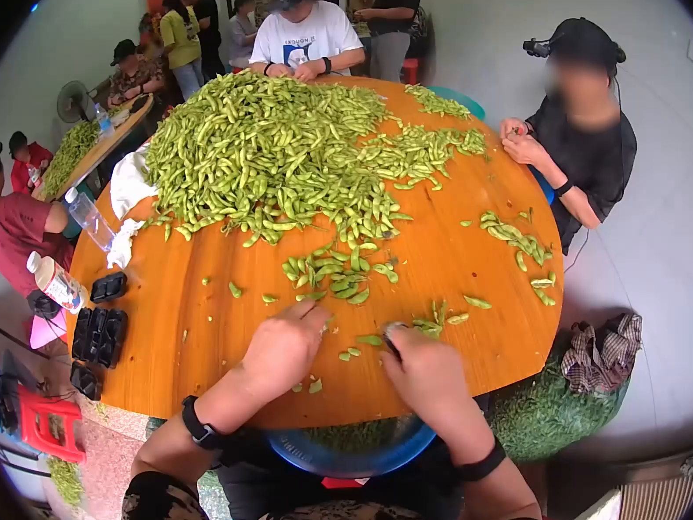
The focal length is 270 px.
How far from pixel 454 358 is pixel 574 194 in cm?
65.8

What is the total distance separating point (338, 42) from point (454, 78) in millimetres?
1471

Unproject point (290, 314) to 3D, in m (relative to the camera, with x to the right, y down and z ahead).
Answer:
(-0.063, 0.061, 0.296)

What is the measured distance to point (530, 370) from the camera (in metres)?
0.321

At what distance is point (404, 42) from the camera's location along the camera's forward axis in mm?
1371

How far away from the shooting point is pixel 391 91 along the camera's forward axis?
80.5cm

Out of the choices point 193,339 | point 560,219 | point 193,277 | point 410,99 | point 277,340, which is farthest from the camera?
point 410,99

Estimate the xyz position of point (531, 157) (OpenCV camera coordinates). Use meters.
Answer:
(0.478, -0.270, 0.545)

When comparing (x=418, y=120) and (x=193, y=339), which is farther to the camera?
(x=418, y=120)

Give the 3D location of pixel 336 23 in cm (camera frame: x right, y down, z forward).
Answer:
(-5.9, -98.5, 80.0)

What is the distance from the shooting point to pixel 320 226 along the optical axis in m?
0.467

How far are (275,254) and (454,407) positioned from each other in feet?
1.134

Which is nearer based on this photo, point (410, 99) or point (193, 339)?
point (193, 339)

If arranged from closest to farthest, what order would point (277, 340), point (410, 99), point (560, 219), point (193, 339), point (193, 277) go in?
1. point (277, 340)
2. point (193, 339)
3. point (193, 277)
4. point (560, 219)
5. point (410, 99)

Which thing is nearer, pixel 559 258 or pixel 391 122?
pixel 559 258

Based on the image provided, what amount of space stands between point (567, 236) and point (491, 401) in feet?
2.233

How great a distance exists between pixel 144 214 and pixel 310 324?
0.525 metres

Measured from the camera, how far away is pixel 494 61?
143.3 cm

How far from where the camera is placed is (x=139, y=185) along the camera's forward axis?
1.634 feet

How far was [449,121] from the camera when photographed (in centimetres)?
69.9

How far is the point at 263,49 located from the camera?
0.883 m

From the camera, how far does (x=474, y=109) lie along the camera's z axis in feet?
4.431

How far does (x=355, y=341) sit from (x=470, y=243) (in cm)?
26.9
